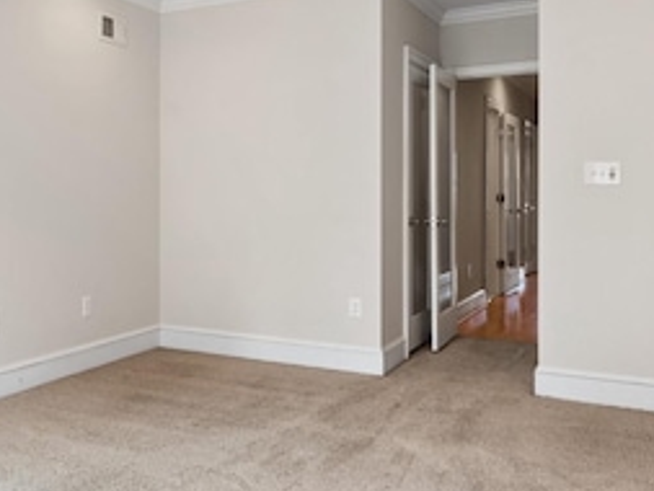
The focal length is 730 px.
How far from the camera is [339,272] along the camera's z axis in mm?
4833

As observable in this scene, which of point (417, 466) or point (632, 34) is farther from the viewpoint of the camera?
point (632, 34)

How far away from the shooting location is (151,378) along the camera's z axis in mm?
4433

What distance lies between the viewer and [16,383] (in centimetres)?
397

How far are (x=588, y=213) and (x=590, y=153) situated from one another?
1.06 feet

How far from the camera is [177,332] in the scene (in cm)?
526

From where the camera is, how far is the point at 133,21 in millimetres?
4851

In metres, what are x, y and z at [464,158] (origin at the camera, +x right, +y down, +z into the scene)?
(1.19, -0.82, 7.01)

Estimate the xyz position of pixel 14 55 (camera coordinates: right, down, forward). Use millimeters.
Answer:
(-1766, -1072, 3819)

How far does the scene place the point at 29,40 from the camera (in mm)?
3926

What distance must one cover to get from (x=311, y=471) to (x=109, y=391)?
5.03ft

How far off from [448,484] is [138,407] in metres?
1.66

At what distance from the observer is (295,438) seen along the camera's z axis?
3518mm

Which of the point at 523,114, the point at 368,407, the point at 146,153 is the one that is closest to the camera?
the point at 368,407

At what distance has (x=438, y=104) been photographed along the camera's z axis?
556cm

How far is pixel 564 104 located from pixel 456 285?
260 cm

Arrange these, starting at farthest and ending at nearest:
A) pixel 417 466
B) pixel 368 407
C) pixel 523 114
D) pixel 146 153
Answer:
1. pixel 523 114
2. pixel 146 153
3. pixel 368 407
4. pixel 417 466

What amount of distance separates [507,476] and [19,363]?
2.59 m

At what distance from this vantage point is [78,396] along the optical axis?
3.98 m

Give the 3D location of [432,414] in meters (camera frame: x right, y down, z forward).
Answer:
(0.50, 0.86, 4.02)

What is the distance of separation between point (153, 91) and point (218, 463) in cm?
293

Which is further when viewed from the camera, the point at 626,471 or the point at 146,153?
the point at 146,153

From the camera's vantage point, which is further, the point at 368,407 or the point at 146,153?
the point at 146,153
